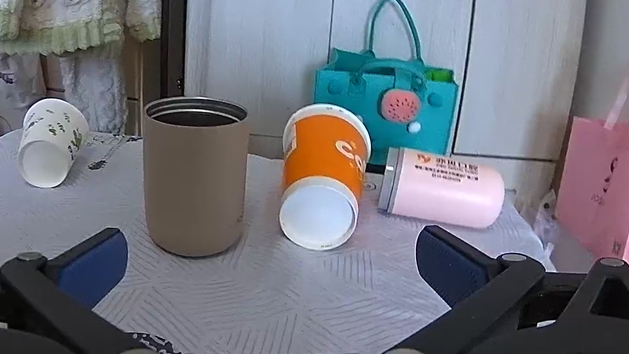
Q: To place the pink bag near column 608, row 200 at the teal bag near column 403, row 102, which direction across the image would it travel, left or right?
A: left
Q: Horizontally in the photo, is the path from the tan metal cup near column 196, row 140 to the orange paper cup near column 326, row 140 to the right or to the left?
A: right
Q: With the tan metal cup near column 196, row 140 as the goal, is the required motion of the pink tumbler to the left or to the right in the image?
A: left
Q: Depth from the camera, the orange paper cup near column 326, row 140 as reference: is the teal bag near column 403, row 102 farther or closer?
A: farther
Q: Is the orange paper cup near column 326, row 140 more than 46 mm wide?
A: yes
